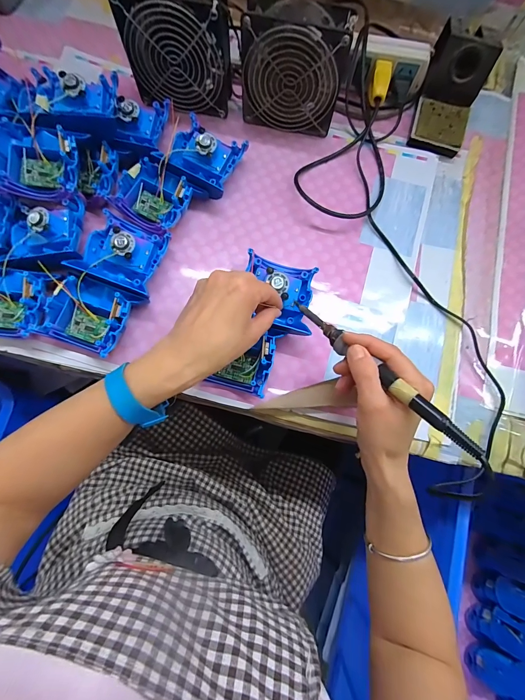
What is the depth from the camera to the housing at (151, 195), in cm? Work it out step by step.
Edge pixels: (118, 177), (184, 213)
Physical span parallel to the image plane ≈ 9.2 cm
Apparent span = √((184 - 118)² + (213 - 177)²) = 75 px
Focal length ≈ 310 px
Distance = focal length × physical span / apparent span = 310 × 9.2 / 75 = 38.0 cm
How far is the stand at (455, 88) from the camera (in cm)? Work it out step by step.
Edge pixels: (479, 27), (427, 151)
Physical span parallel to the image plane ≈ 17.6 cm
Apparent span = √((479 - 427)² + (151 - 27)²) = 134 px
Distance = focal length × physical span / apparent span = 310 × 17.6 / 134 = 40.7 cm
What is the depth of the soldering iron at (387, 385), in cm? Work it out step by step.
Edge pixels: (298, 308), (485, 458)
Physical span parallel to the image plane ≈ 21.5 cm
Apparent span = √((485 - 298)² + (458 - 308)²) = 240 px
Distance = focal length × physical span / apparent span = 310 × 21.5 / 240 = 27.8 cm
